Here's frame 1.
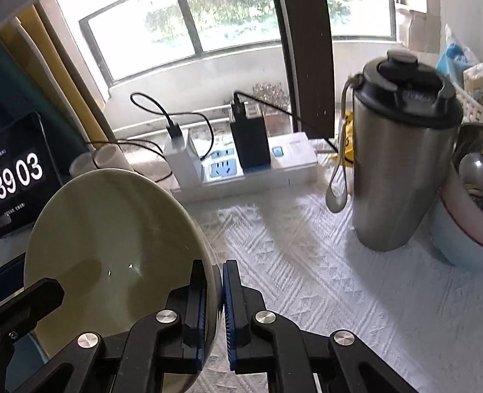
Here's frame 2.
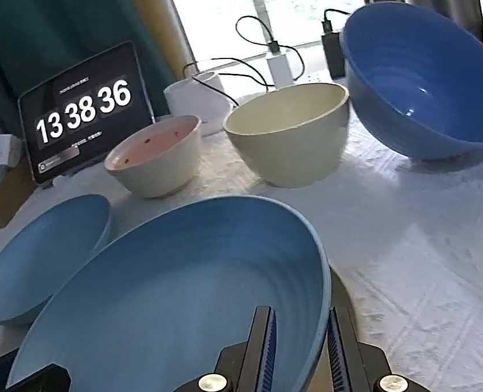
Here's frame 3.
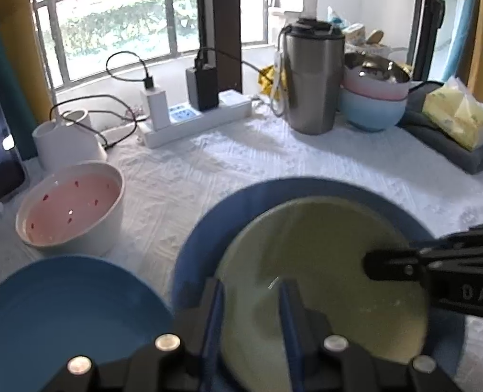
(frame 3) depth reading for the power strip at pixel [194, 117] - 43.6 cm
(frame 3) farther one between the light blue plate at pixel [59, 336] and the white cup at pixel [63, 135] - The white cup
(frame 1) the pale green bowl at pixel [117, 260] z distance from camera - 13.9 cm
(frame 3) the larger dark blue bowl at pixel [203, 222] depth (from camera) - 18.1 cm
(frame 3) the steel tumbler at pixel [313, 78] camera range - 37.3 cm
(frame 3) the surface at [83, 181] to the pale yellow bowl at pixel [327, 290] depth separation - 12.6 cm
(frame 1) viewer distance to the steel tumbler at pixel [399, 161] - 15.1 cm
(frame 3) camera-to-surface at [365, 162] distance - 37.2 cm
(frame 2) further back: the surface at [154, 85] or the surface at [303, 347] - The surface at [154, 85]
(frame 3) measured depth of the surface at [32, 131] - 37.1 cm
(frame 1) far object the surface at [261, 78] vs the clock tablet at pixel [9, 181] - The surface at [261, 78]
